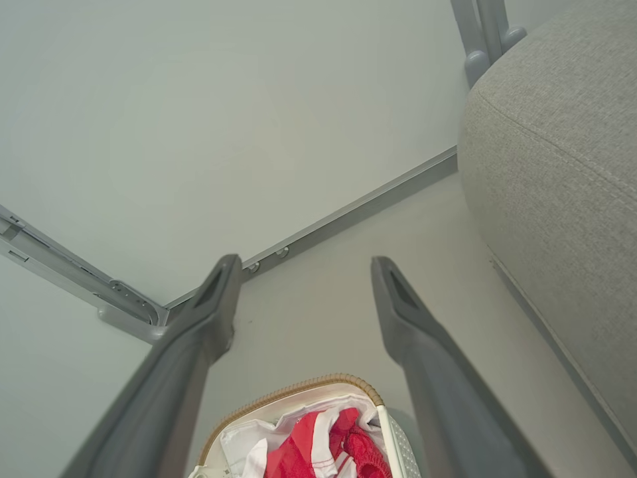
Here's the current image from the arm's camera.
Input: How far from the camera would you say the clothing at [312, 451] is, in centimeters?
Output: Depth: 38.1 centimeters.
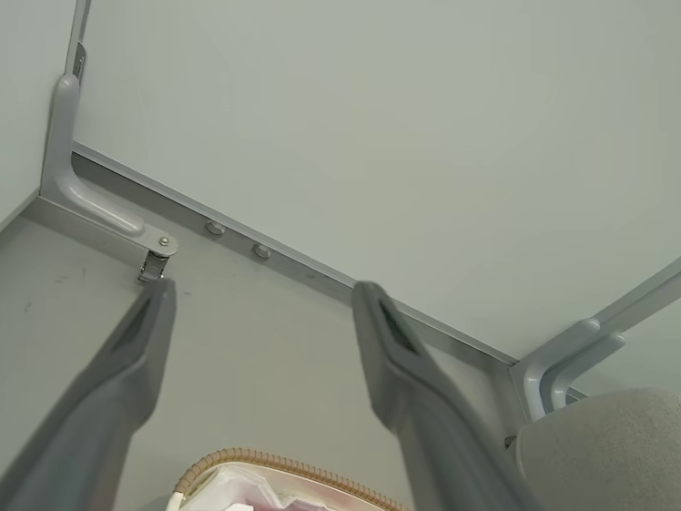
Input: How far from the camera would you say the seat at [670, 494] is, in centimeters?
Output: Depth: 52.2 centimeters.
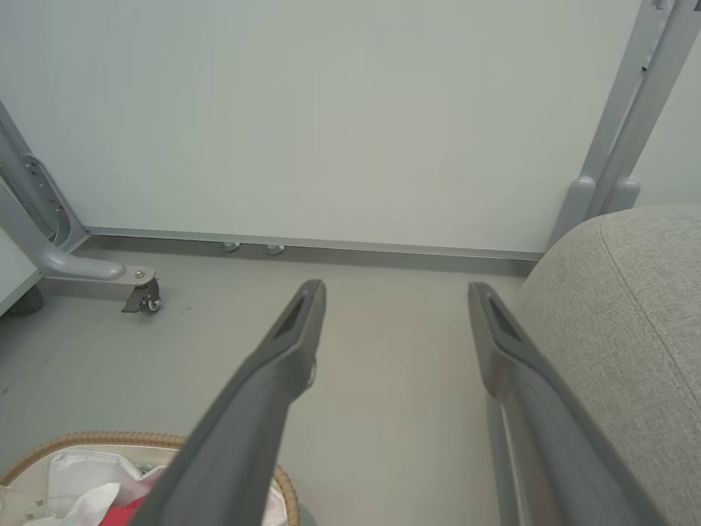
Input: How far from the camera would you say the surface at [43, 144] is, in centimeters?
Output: Depth: 65.0 centimeters.
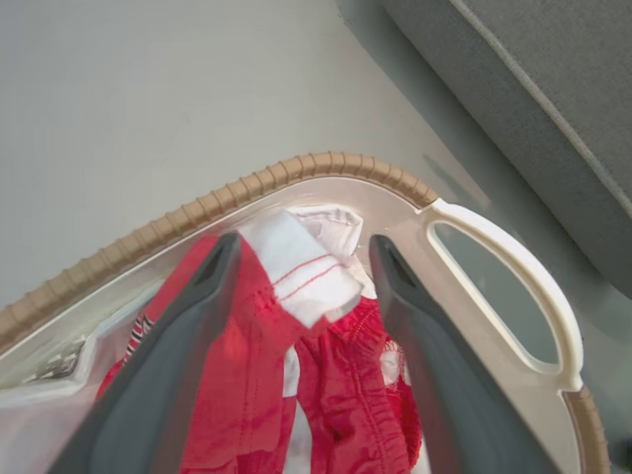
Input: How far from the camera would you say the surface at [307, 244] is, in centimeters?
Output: Depth: 10.6 centimeters.
